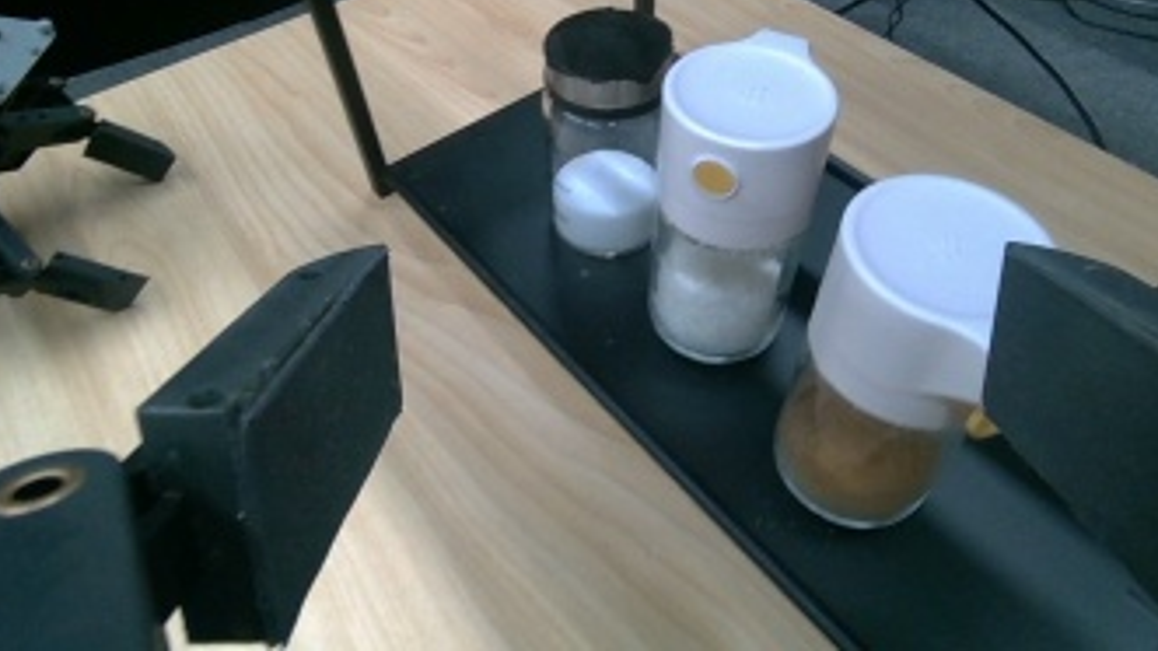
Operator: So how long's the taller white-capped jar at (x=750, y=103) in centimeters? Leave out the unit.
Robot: 13.6
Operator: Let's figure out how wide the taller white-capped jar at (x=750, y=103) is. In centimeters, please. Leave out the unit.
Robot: 5.4
